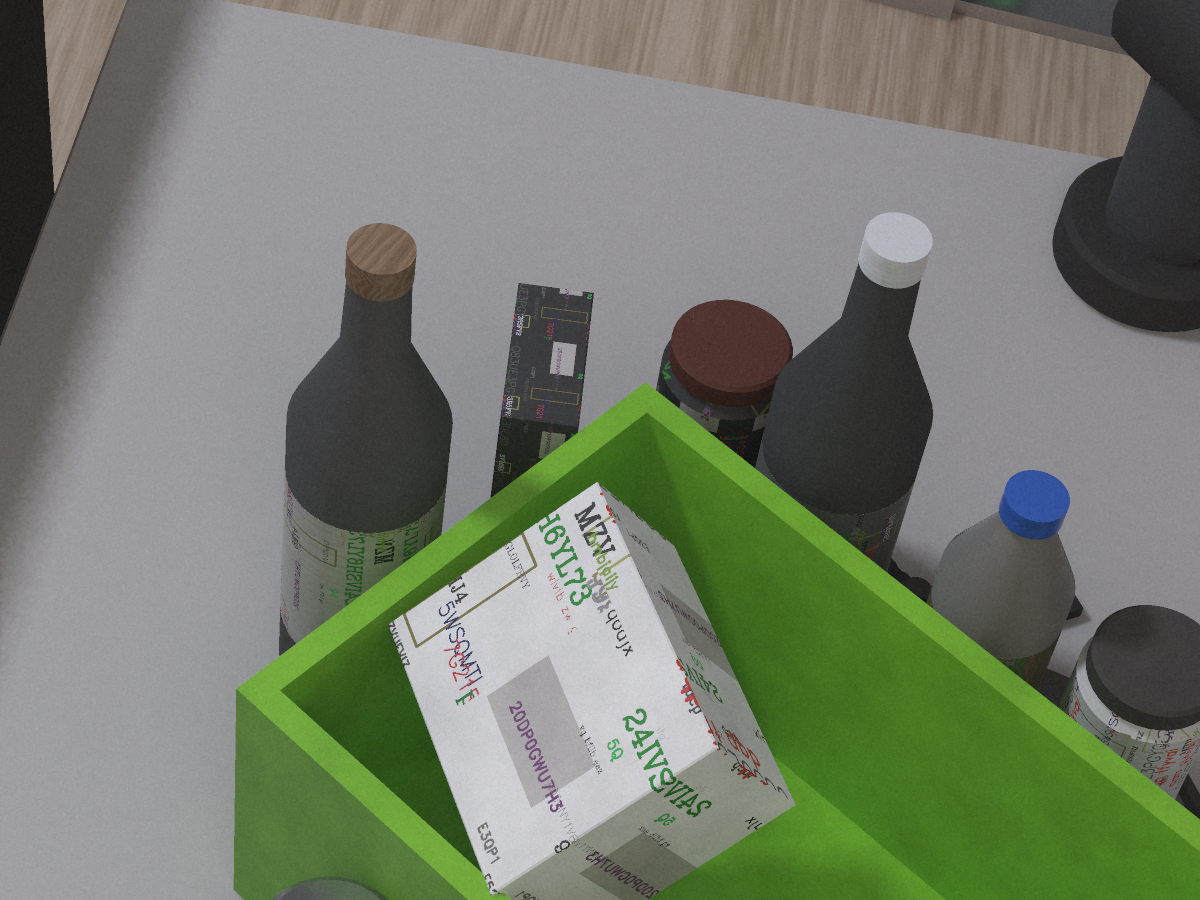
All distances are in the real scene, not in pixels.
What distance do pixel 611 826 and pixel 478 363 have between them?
46.6 centimetres

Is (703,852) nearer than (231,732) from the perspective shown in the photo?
Yes

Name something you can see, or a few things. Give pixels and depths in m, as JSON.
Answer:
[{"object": "bottle", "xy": [362, 445], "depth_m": 1.280}]

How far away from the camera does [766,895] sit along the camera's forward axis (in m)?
1.388

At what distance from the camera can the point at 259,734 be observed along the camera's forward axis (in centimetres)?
124.0

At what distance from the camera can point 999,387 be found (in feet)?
5.302

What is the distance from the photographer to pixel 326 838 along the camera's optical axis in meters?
1.249

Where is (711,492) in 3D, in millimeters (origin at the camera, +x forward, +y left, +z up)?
(1350, -53, -20)

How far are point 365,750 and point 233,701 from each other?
11.3 cm

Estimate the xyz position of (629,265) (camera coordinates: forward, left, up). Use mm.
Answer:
(1645, -17, 106)

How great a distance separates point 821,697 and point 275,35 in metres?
0.595

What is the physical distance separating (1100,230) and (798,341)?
0.191 m

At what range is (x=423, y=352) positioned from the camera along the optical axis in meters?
1.587

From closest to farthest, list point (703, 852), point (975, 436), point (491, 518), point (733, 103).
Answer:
point (703, 852)
point (491, 518)
point (975, 436)
point (733, 103)

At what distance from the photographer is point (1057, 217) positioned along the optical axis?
1706 millimetres

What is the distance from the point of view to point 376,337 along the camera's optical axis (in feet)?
4.088

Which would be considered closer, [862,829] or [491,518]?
[491,518]

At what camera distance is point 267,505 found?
1509mm
